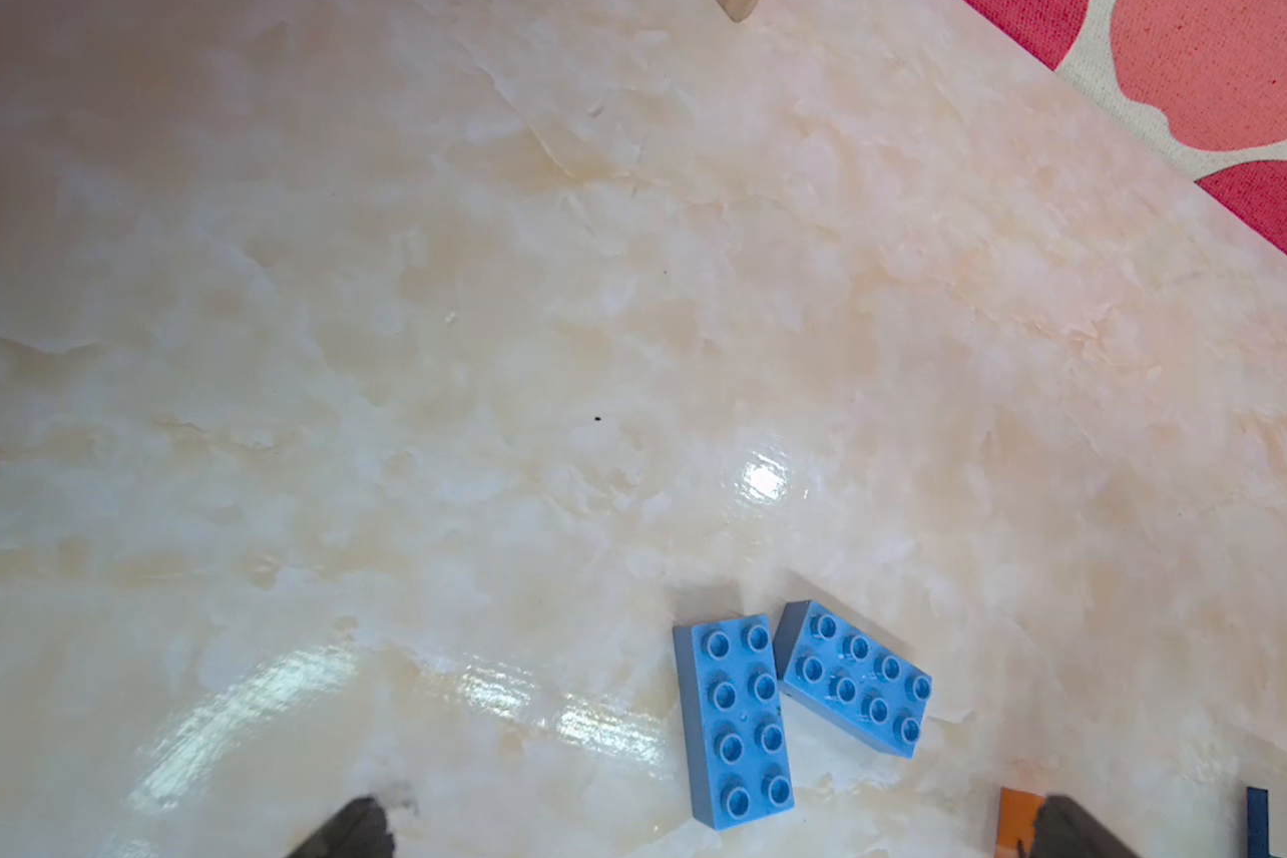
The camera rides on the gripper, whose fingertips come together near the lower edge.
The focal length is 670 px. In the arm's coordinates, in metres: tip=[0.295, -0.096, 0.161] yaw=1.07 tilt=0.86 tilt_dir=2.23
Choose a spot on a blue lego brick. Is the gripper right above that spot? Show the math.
Blue lego brick: at (738, 778)
Spot straight below the gripper: (530, 735)
Gap right in the image ≈ 0.068 m
Gap up in the image ≈ -0.014 m
Image right, in the arm's axes = (cos(yaw), sin(yaw)) = (cos(1.07), sin(1.07)) = (0.480, 0.877)
Image up, in the arm's axes = (-sin(yaw), cos(yaw)) = (-0.877, 0.480)
Move = gap right × image right + gap up × image up = 0.068 × (0.480, 0.877) + (-0.014) × (-0.877, 0.480) = (0.045, 0.053) m
Goal = tip + move = (0.295, -0.096) + (0.045, 0.053) = (0.340, -0.043) m
Distance to move = √(0.045² + 0.053²) = 0.070 m
Lined up (within 0.02 m)? 0.070 ≥ 0.02, so no
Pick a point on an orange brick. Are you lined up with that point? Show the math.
Orange brick: at (1004, 849)
Spot straight below the gripper: (530, 735)
Gap right in the image ≈ 0.203 m
Gap up in the image ≈ -0.050 m
Image right, in the arm's axes = (cos(yaw), sin(yaw)) = (cos(1.07), sin(1.07)) = (0.480, 0.877)
Image up, in the arm's axes = (-sin(yaw), cos(yaw)) = (-0.877, 0.480)
Move = gap right × image right + gap up × image up = 0.203 × (0.480, 0.877) + (-0.050) × (-0.877, 0.480) = (0.141, 0.154) m
Goal = tip + move = (0.295, -0.096) + (0.141, 0.154) = (0.436, 0.058) m
Distance to move = √(0.141² + 0.154²) = 0.209 m
Lined up (within 0.02 m)? 0.209 ≥ 0.02, so no
